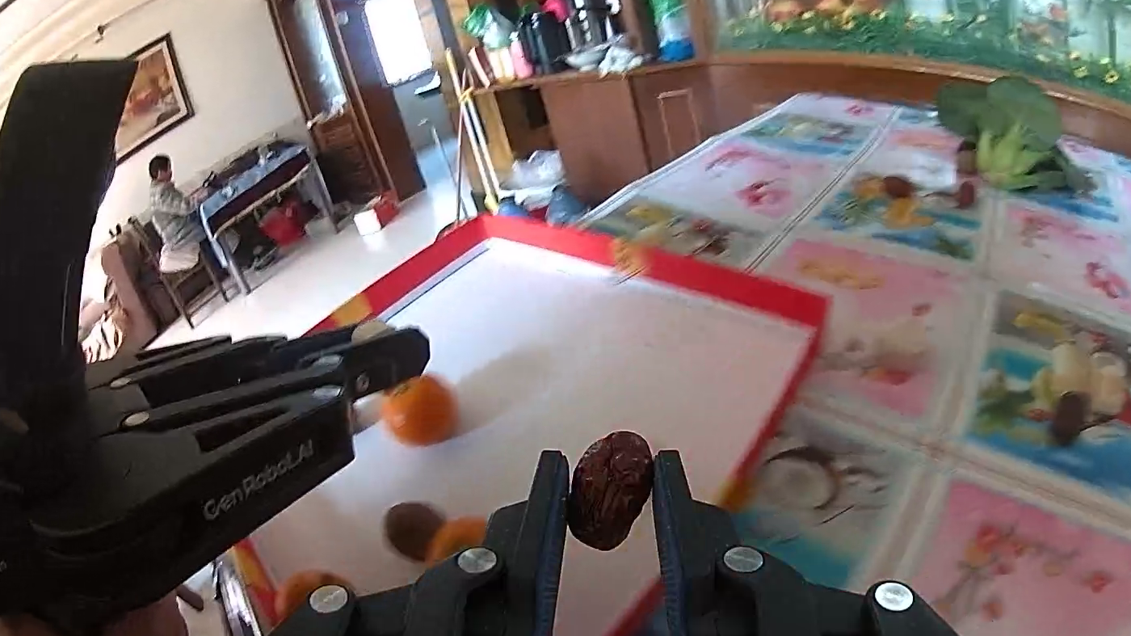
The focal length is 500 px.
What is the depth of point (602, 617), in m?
0.146
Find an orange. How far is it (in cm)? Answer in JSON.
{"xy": [422, 410], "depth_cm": 20.2}
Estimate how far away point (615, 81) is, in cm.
134.7
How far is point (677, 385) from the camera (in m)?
0.226
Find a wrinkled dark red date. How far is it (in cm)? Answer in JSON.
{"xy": [611, 489], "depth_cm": 11.1}
